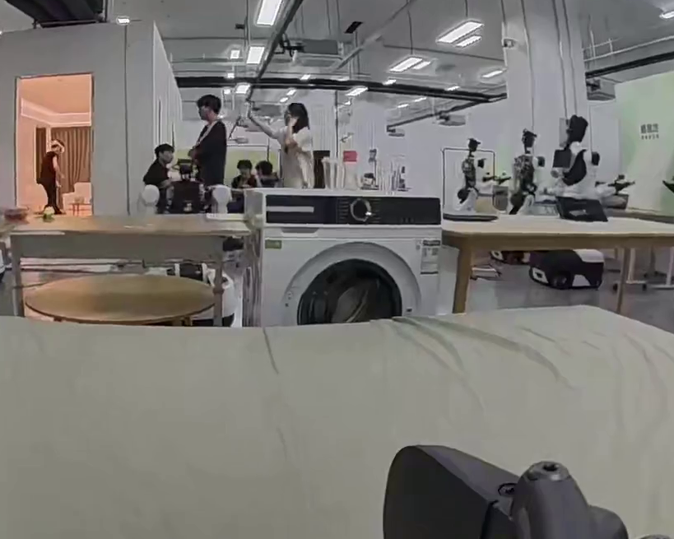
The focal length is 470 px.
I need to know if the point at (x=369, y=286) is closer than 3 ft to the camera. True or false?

False.

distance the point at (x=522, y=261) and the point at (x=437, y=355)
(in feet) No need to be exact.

16 ft.

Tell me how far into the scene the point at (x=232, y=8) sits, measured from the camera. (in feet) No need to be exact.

26 ft.

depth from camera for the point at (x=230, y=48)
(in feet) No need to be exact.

27 ft.

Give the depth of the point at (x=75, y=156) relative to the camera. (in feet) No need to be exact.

19 ft.

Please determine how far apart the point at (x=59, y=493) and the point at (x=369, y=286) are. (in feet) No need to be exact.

4 ft.

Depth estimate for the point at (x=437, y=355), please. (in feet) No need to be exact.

3 ft.

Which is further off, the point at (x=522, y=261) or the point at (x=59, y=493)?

The point at (x=522, y=261).

